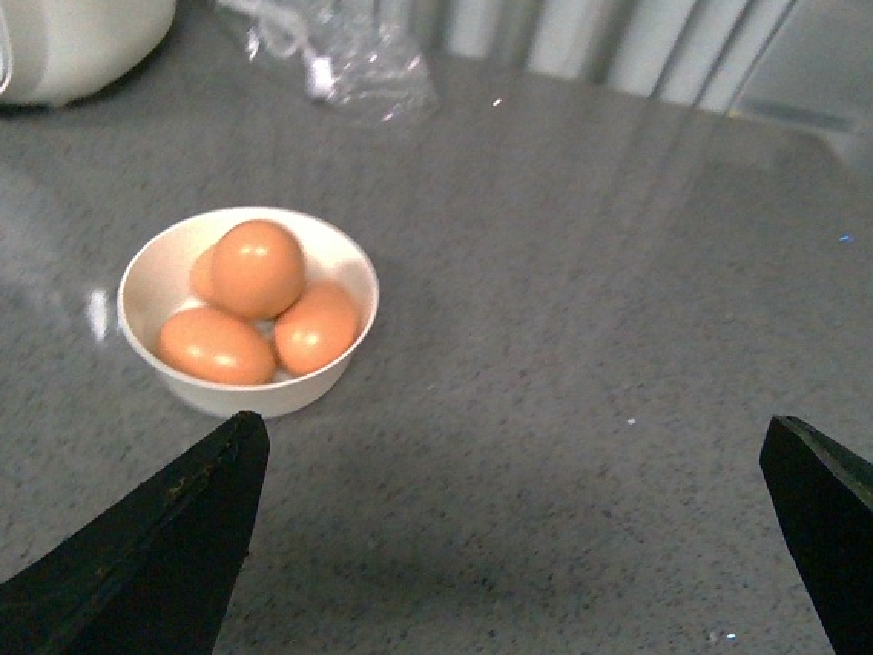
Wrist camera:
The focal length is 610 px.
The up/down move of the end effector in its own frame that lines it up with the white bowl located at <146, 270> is 6.8 cm down.
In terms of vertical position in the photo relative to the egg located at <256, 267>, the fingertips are further down.
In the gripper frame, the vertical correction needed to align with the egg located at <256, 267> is 5.7 cm down.
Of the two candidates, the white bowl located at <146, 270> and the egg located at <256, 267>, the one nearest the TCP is the egg.
